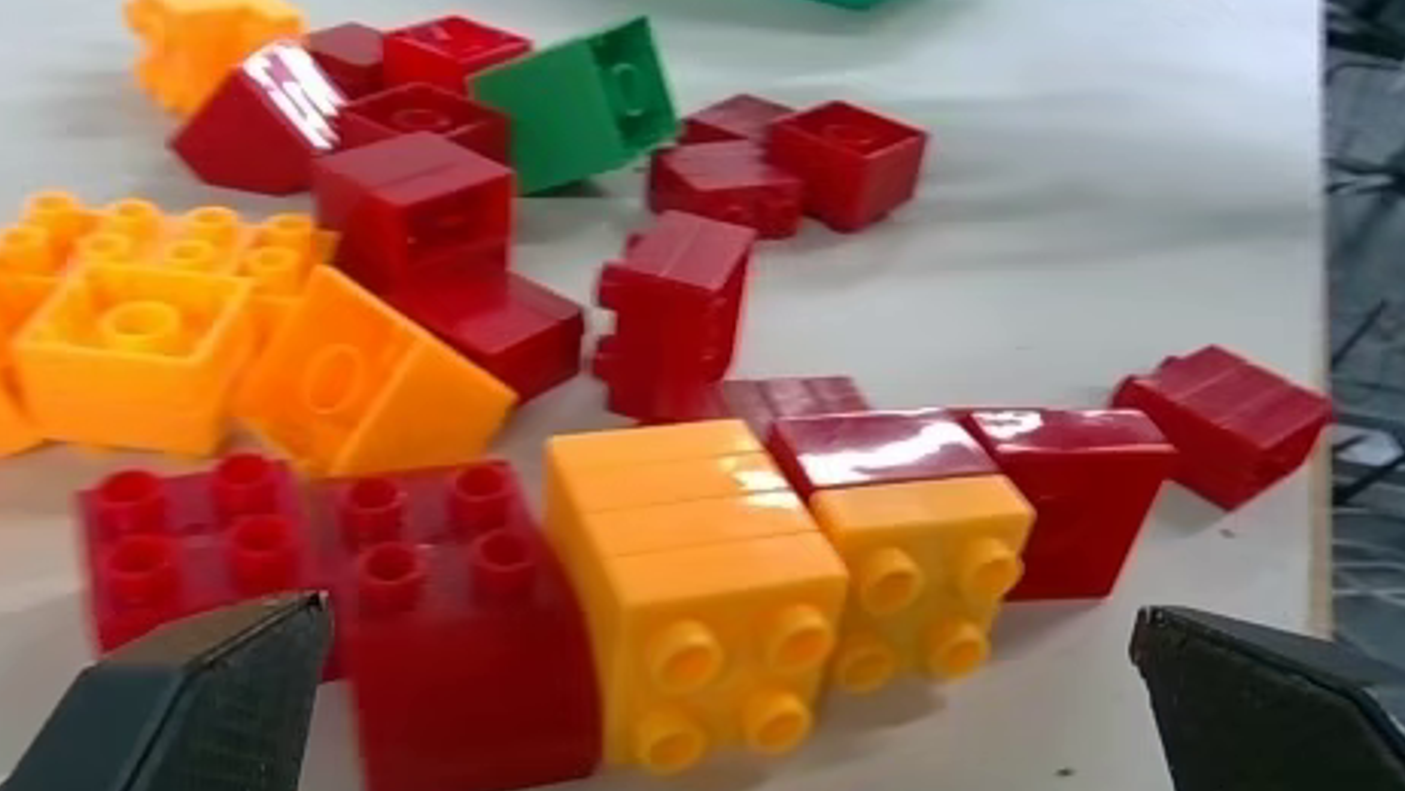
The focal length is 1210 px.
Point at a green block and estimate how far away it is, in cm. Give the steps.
Pixel: (585, 104)
Endpoints: (512, 130), (663, 83)
Span in pixels = sqrt((663 - 512)^2 + (130 - 83)^2) = 158 px
Real span: about 4.0 cm
Depth = focal length * real span / span in pixels = 1210 * 4.0 / 158 = 30.6 cm
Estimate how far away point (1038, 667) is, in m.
0.190
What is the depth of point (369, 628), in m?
0.151
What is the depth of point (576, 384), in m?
0.240
